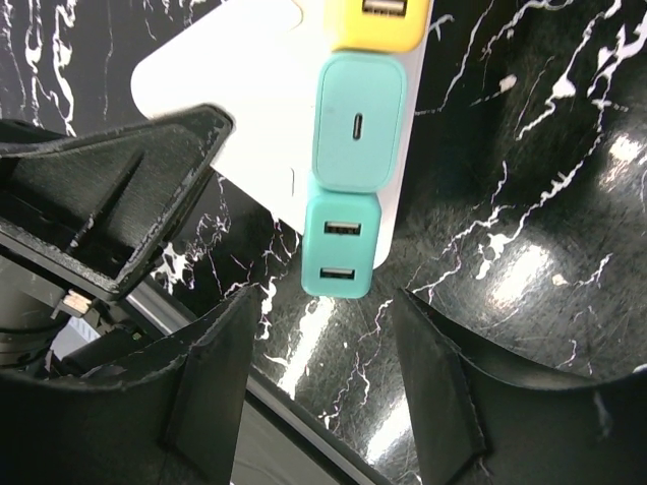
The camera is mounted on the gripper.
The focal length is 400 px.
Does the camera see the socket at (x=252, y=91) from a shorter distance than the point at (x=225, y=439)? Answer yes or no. no
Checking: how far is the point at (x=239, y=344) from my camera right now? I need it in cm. 12.3 cm
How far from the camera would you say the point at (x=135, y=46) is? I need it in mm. 268 mm
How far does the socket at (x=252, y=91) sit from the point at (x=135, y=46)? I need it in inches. 6.5 in
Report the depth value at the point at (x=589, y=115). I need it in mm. 153 mm
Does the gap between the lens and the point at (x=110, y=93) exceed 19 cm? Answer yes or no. yes
